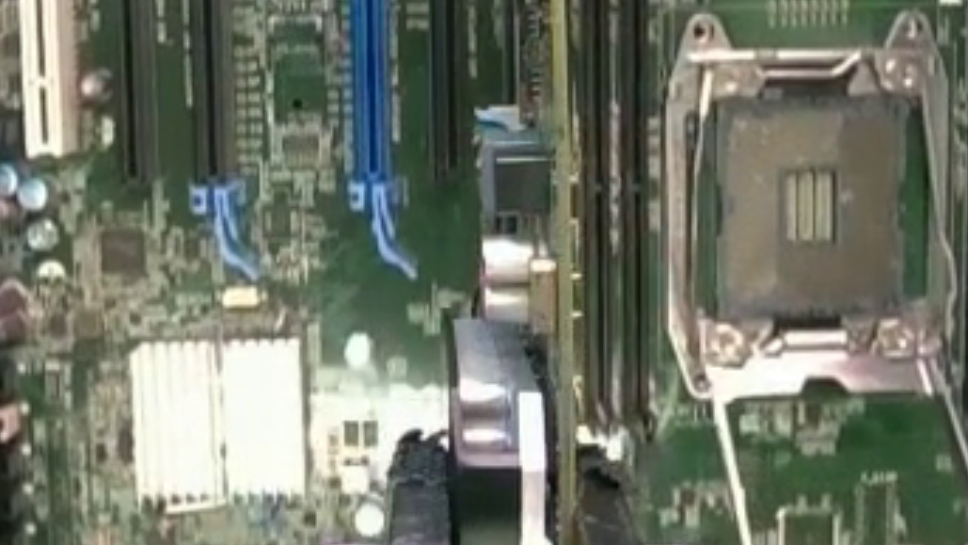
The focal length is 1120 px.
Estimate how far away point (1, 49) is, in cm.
28.7
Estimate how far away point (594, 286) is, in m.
0.295
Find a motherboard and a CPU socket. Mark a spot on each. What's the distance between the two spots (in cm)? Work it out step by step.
Motherboard: pixel (825, 21), depth ~ 29.3 cm
CPU socket: pixel (805, 153), depth ~ 29.4 cm
Offset across the image ~ 3.5 cm
Depth offset = 29.4 - 29.3 = 0.1 cm
Straight-line distance = sqrt(offset across the image**2 + depth offset**2) = sqrt(3.5**2 + 0.1**2) = 3.5 cm
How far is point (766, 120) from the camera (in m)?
0.293
